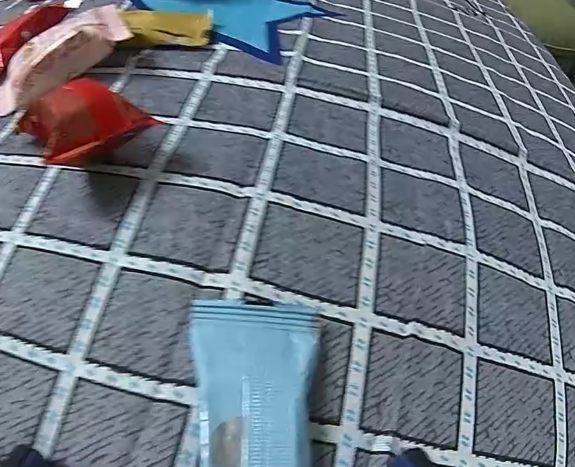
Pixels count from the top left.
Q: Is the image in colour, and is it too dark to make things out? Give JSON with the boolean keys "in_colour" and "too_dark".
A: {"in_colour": true, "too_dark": false}
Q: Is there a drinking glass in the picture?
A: No, there is no drinking glass in view.
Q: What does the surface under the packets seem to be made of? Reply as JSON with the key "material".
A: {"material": "fabric"}
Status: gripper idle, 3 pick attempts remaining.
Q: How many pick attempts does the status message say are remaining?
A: The status message says 3 pick attempts are remaining.
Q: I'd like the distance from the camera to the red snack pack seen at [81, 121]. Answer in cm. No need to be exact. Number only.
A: 14
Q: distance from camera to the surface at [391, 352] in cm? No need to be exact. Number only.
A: 13
